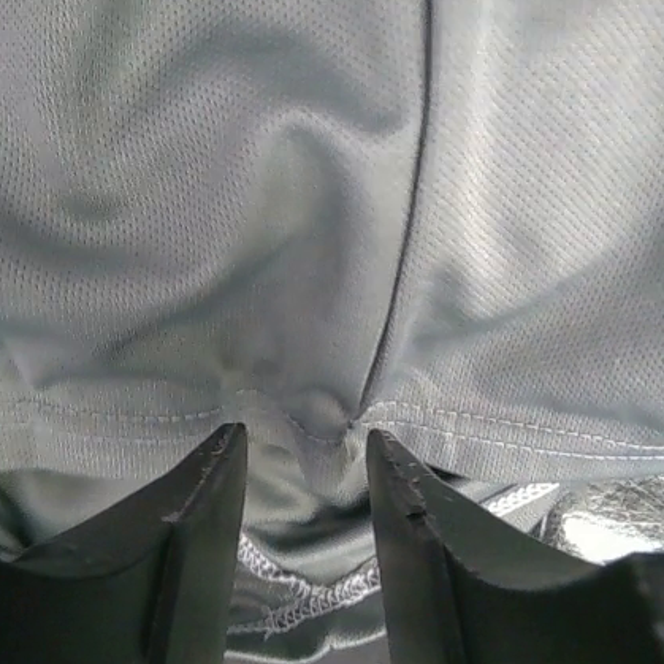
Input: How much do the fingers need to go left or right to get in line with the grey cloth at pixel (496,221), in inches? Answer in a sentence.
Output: The sideways correction needed to align the end effector with the grey cloth at pixel (496,221) is 1.7 inches right.
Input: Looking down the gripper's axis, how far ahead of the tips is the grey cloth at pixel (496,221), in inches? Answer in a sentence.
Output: In the gripper's forward direction, the gap from the tips to the grey cloth at pixel (496,221) measures 1.4 inches.
